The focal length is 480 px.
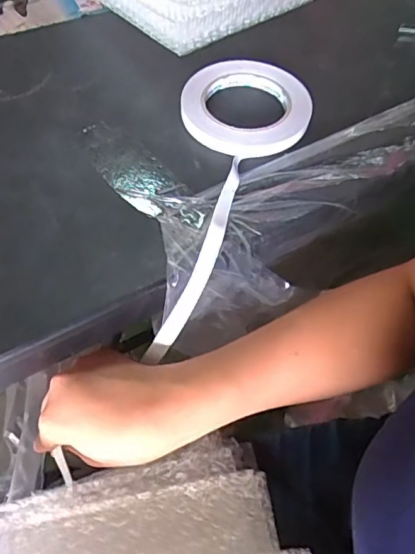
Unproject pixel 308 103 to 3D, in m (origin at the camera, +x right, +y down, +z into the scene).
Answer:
(0.090, -0.154, 0.420)

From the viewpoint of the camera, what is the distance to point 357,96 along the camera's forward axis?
46.5 centimetres

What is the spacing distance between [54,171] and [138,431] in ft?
0.70

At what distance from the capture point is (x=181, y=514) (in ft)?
1.12

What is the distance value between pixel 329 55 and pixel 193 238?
0.29m

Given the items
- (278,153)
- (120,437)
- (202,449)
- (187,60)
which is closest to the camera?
(120,437)

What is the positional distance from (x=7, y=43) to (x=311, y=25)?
13.42 inches

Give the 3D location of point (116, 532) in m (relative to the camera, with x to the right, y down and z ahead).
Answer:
(-0.062, 0.167, 0.335)

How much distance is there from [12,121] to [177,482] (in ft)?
1.07

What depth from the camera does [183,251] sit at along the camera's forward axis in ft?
1.13

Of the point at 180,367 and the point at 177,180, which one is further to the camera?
the point at 177,180

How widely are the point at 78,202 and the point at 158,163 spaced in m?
0.08

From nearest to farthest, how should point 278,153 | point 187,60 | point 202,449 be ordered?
point 202,449 → point 278,153 → point 187,60

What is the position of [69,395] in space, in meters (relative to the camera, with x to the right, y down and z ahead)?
(-0.091, 0.077, 0.318)

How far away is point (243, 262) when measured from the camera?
1.174 ft

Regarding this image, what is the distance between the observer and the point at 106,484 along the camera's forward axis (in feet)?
1.15

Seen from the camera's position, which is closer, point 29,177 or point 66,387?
point 66,387

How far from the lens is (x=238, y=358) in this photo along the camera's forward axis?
1.113 ft

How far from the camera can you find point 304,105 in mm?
418

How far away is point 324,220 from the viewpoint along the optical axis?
15.39 inches

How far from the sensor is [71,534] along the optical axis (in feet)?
1.09

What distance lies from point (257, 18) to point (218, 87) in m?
0.12

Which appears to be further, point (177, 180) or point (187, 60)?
point (187, 60)
